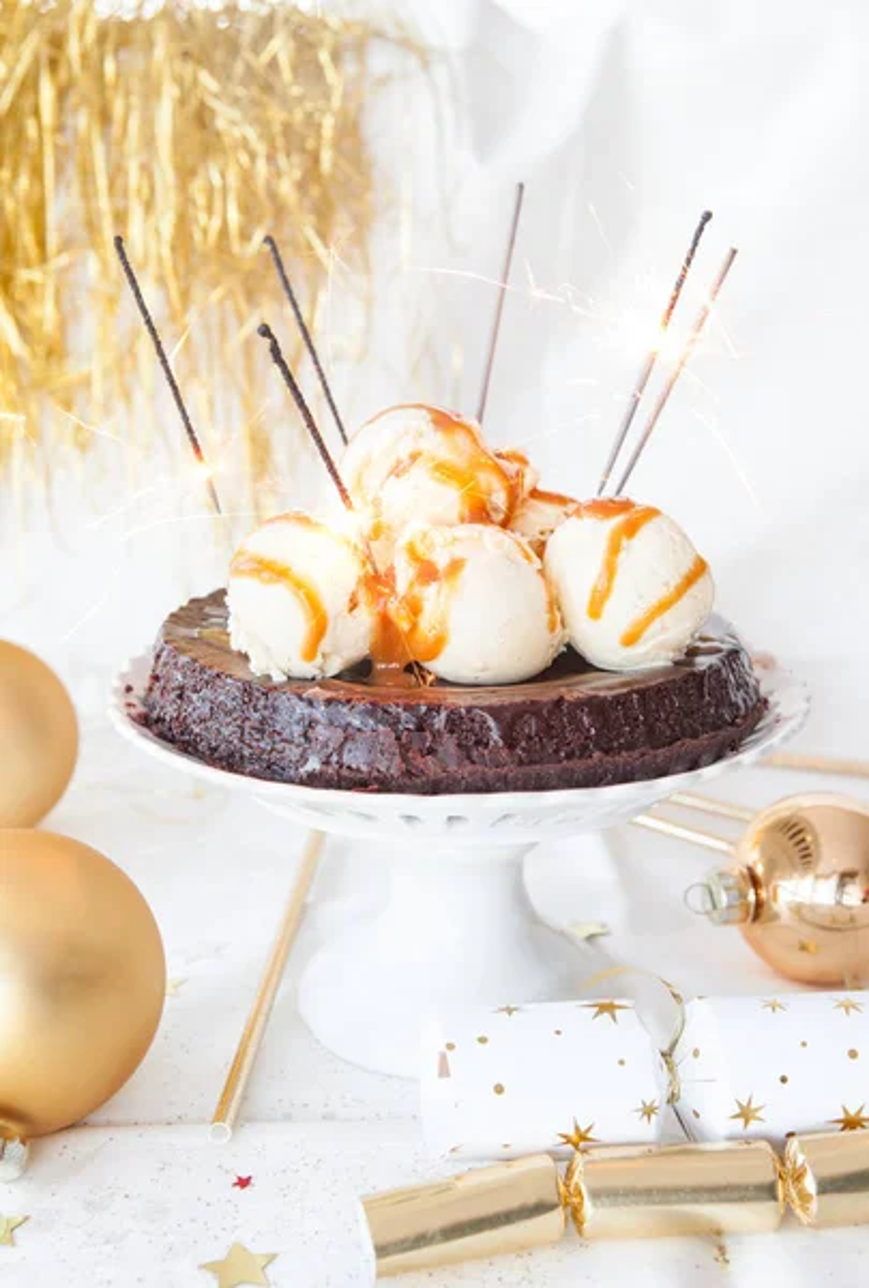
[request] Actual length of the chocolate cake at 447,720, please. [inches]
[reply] About 7.9 in, I think.
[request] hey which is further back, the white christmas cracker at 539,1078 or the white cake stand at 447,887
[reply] It's the white cake stand.
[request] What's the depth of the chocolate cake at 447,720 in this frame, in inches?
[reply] 29.5 in, roughly.
